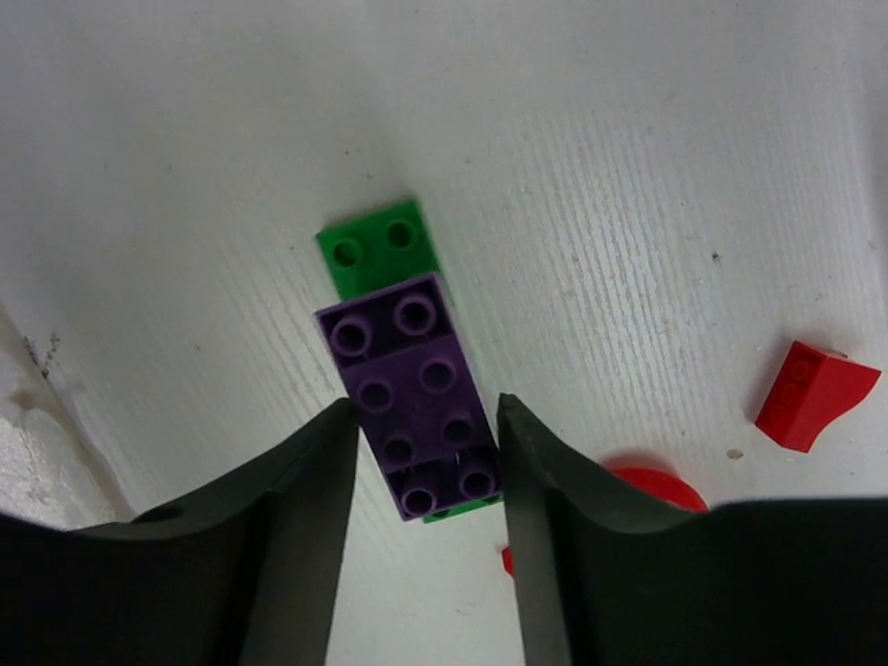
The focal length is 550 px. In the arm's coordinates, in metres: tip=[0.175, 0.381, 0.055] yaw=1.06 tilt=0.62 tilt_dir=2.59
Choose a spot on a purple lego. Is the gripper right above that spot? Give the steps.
Purple lego: pixel (393, 343)
Going straight down, the gripper lands at: (427, 407)
Offset right in the image ≈ -0.008 m
Offset up in the image ≈ 0.022 m
Image right, in the arm's axes = (cos(yaw), sin(yaw)) = (cos(1.06), sin(1.06)) = (0.489, 0.872)
Image up, in the arm's axes = (-sin(yaw), cos(yaw)) = (-0.872, 0.489)
Move = offset right × image right + offset up × image up = -0.008 × (0.489, 0.872) + 0.022 × (-0.872, 0.489) = (-0.023, 0.004) m
Target = tip + move = (0.175, 0.381) + (-0.023, 0.004) = (0.152, 0.385) m
Length of the move = √((-0.023)² + 0.004²) = 0.023 m
Lined up (within 0.02 m)? 0.023 ≥ 0.02, so no
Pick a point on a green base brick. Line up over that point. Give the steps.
Green base brick: pixel (380, 249)
Going straight down, the gripper lands at: (427, 407)
Offset right in the image ≈ -0.012 m
Offset up in the image ≈ 0.042 m
Image right, in the arm's axes = (cos(yaw), sin(yaw)) = (cos(1.06), sin(1.06)) = (0.489, 0.872)
Image up, in the arm's axes = (-sin(yaw), cos(yaw)) = (-0.872, 0.489)
Move = offset right × image right + offset up × image up = -0.012 × (0.489, 0.872) + 0.042 × (-0.872, 0.489) = (-0.042, 0.010) m
Target = tip + move = (0.175, 0.381) + (-0.042, 0.010) = (0.133, 0.391) m
Length of the move = √((-0.042)² + 0.010²) = 0.043 m
Lined up before the move (within 0.02 m)? 0.043 ≥ 0.02, so no
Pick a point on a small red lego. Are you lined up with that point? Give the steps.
Small red lego: pixel (819, 385)
Going straight down, the gripper lands at: (427, 407)
Offset right in the image ≈ 0.118 m
Offset up in the image ≈ 0.000 m
Image right, in the arm's axes = (cos(yaw), sin(yaw)) = (cos(1.06), sin(1.06)) = (0.489, 0.872)
Image up, in the arm's axes = (-sin(yaw), cos(yaw)) = (-0.872, 0.489)
Move = offset right × image right + offset up × image up = 0.118 × (0.489, 0.872) + 0.000 × (-0.872, 0.489) = (0.058, 0.103) m
Target = tip + move = (0.175, 0.381) + (0.058, 0.103) = (0.233, 0.484) m
Length of the move = √(0.058² + 0.103²) = 0.118 m
Lined up (within 0.02 m)? 0.118 ≥ 0.02, so no
